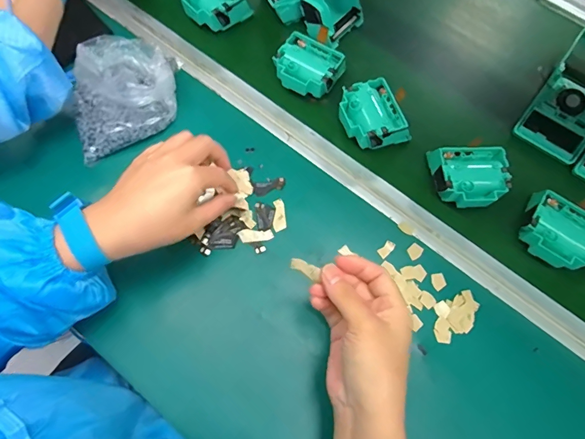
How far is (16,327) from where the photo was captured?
0.336m

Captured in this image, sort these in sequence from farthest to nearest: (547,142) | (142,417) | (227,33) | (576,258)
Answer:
(227,33)
(547,142)
(576,258)
(142,417)

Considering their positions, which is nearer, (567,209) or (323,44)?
(567,209)

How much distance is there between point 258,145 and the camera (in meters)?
0.480

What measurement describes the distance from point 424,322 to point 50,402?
33.5 centimetres

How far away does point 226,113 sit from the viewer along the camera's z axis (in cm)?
49.7

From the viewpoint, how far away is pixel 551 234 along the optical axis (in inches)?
16.43

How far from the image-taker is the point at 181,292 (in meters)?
0.421

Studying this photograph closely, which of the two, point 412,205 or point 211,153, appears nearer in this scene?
point 211,153

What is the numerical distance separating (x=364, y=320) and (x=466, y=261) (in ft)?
0.605

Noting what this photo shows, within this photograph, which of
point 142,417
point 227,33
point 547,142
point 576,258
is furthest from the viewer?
point 227,33

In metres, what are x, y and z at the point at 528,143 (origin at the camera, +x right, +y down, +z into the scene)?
(0.294, -0.094, 0.498)

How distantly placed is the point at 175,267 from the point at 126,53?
27.3 cm

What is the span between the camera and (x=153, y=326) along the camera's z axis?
1.349ft

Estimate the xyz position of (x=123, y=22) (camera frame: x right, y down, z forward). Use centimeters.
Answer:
(-23.5, -27.4, 55.6)

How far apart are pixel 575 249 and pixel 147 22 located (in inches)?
23.42

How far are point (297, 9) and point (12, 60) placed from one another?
343mm

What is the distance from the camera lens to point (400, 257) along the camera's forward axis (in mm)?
436

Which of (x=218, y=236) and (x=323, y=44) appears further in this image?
(x=323, y=44)

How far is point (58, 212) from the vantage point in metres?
0.341

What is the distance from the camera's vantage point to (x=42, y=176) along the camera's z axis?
0.470 m

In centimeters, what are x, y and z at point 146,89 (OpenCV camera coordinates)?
(-16.2, -14.4, 44.4)

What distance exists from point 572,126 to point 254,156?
0.389 meters
